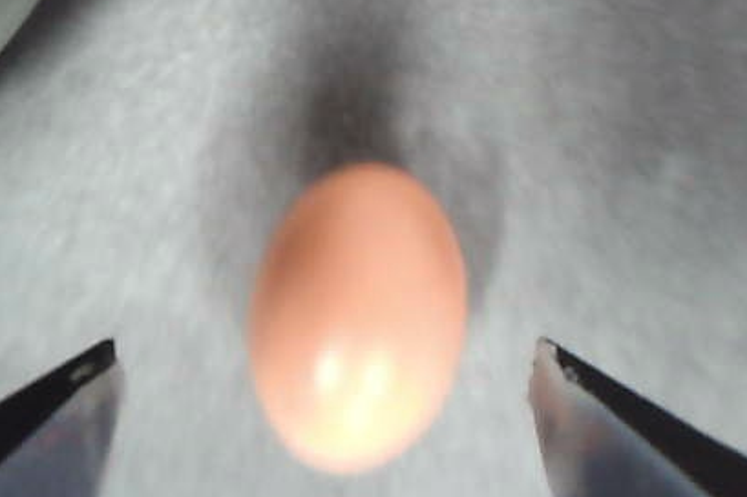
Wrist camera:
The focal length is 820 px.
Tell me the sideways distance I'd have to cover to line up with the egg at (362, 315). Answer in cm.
That's 0.6cm right.
